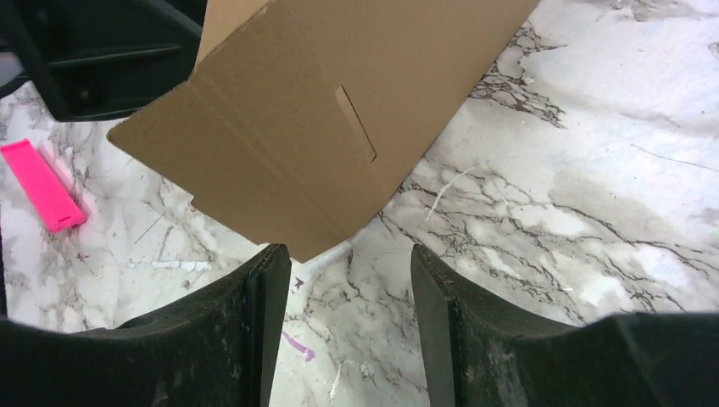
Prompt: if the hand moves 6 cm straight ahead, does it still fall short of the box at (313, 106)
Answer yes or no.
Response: no

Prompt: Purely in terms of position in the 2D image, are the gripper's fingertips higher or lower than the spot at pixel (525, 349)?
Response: Higher.

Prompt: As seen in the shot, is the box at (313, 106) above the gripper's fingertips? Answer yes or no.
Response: Yes.

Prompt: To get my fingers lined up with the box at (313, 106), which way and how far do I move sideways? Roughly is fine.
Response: 1 cm left.

